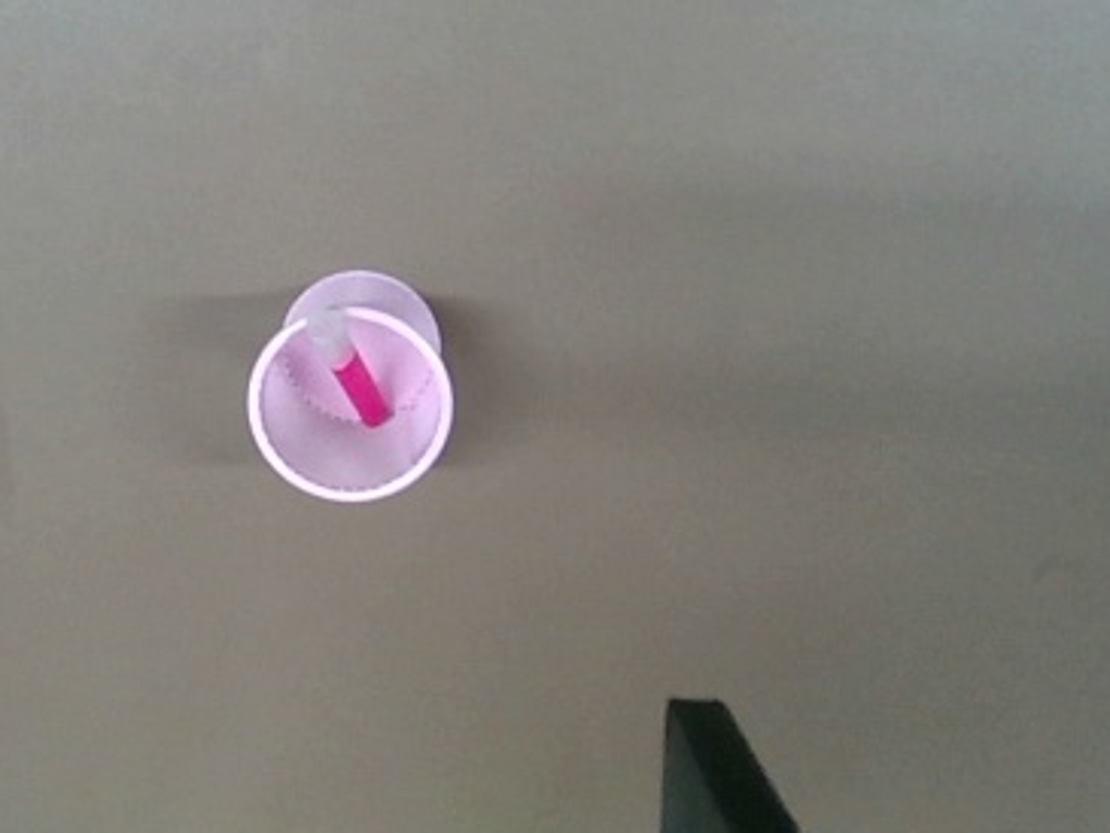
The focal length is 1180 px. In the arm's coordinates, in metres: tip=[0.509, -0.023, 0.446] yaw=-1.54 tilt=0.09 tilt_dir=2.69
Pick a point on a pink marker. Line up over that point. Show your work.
Pink marker: at (326, 326)
Spot straight below the gripper: (401, 334)
Gap right in the image ≈ -0.031 m
Gap up in the image ≈ 0.006 m
Image right, in the arm's axes = (cos(yaw), sin(yaw)) = (cos(-1.54), sin(-1.54)) = (0.031, -1.000)
Image up, in the arm's axes = (-sin(yaw), cos(yaw)) = (1.000, 0.031)
Move = gap right * image right + gap up * image up = -0.031 * (0.031, -1.000) + 0.006 * (1.000, 0.031) = (0.005, 0.031) m
New position = tip + move = (0.509, -0.023) + (0.005, 0.031) = (0.514, 0.008) m
Distance to move = sqrt(0.005^2 + 0.031^2) = 0.031 m
Lined up already (within 0.02 m)? 0.031 >= 0.02, so no
